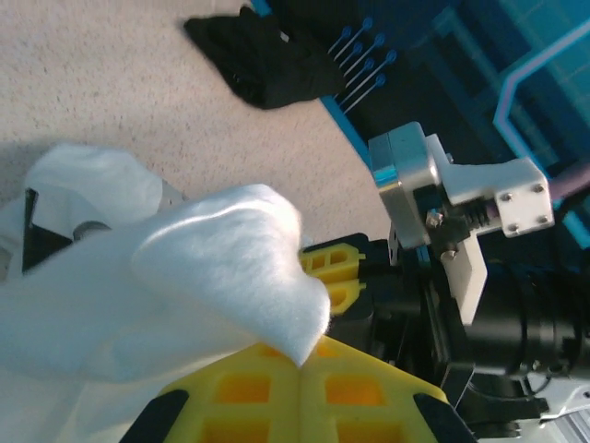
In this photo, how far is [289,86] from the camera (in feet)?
1.728

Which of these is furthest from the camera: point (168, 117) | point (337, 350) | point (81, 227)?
point (168, 117)

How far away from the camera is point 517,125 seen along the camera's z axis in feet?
1.833

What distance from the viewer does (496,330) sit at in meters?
0.163

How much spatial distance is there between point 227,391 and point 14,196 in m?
0.307

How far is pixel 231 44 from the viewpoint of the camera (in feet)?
1.627

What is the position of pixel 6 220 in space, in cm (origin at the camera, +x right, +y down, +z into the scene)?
(-19.6, -0.1, 24.1)

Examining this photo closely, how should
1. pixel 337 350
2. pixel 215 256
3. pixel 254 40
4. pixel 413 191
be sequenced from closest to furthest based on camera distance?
pixel 337 350 → pixel 215 256 → pixel 413 191 → pixel 254 40

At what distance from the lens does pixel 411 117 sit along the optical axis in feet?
2.126

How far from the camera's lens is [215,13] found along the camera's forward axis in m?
0.582

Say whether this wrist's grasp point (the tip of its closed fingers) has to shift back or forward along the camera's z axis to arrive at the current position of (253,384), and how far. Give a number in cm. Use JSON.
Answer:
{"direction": "back", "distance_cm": 2.1}

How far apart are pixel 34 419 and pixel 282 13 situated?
0.758 metres

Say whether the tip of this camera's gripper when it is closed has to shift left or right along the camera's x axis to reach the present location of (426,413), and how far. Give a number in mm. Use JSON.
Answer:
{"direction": "right", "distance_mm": 20}

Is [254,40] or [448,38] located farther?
[448,38]

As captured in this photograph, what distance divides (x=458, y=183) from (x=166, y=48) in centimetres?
47.1

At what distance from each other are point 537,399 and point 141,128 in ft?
1.588

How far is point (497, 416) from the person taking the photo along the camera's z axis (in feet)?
1.120

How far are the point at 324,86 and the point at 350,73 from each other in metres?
0.101

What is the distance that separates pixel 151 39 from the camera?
0.465 meters

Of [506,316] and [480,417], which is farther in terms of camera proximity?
[480,417]

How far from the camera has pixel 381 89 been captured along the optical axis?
0.662m

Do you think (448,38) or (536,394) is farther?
(448,38)

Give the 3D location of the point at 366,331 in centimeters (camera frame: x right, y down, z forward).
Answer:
(3.2, 5.0, 16.1)

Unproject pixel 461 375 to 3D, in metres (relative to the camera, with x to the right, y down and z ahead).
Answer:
(0.065, 0.060, 0.138)

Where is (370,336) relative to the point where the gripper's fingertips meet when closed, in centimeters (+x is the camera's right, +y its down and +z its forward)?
(3.3, 1.8, 7.1)

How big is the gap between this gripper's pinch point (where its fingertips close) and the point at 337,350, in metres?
0.017

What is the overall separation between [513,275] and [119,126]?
0.375m
